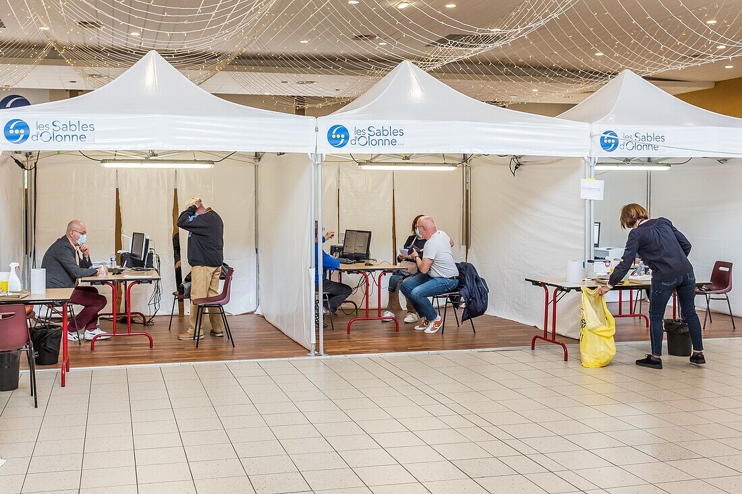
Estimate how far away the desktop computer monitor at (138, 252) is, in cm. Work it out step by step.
Edge pixels: (141, 232), (136, 267)
Physical size ≈ 38.6 cm
Size in the image = √((141 - 136)² + (267 - 232)²) = 35 px
Focal length ≈ 760 px
Depth = focal length · physical size / size in the image = 760 · 38.6 / 35 = 838.2 cm
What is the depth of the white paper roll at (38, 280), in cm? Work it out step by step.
Edge pixels: (38, 268), (38, 294)
Physical size ≈ 20.2 cm
Size in the image = 294 - 268 = 26 px
Depth = focal length · physical size / size in the image = 760 · 20.2 / 26 = 590.5 cm
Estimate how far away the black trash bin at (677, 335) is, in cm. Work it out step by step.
Edge pixels: (675, 318), (680, 356)
Physical size ≈ 32.6 cm
Size in the image = √((680 - 675)² + (356 - 318)²) = 38 px
Depth = focal length · physical size / size in the image = 760 · 32.6 / 38 = 652.0 cm
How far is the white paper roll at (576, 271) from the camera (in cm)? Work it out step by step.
Edge pixels: (575, 260), (575, 282)
Physical size ≈ 19.8 cm
Size in the image = 282 - 260 = 22 px
Depth = focal length · physical size / size in the image = 760 · 19.8 / 22 = 684.0 cm
